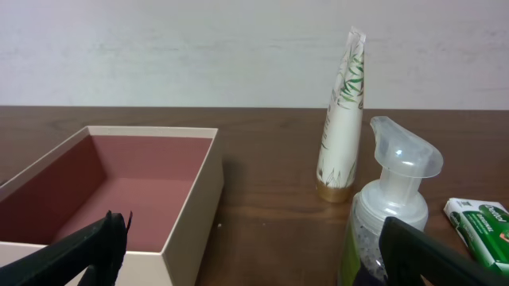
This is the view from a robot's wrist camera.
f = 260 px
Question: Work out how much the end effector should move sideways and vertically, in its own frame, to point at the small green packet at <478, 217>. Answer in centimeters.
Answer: It's 24.1 cm to the right and 11.6 cm down.

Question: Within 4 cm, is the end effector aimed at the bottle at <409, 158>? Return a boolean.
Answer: False

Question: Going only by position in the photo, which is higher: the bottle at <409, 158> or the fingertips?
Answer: The bottle at <409, 158> is higher in the photo.

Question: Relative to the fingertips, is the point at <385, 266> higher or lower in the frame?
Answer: In the frame, the point at <385, 266> appears lower than the fingertips.

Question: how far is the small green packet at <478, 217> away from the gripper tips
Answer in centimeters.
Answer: My estimate: 30.5 cm.

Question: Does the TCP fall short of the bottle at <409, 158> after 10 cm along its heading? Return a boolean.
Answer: False

